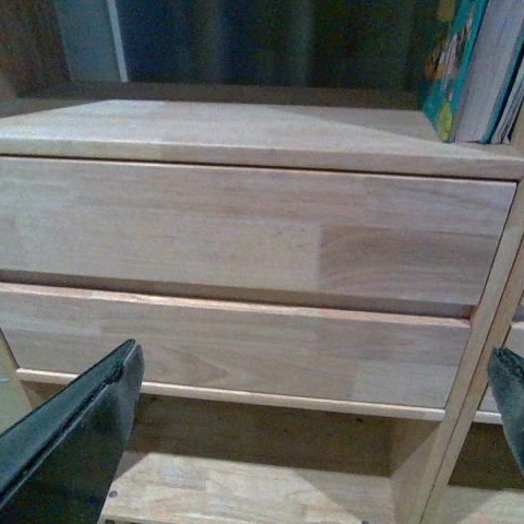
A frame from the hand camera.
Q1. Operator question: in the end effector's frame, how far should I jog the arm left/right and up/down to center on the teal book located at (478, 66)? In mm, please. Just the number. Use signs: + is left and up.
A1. (-162, 35)

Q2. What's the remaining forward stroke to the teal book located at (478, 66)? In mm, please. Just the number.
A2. 321

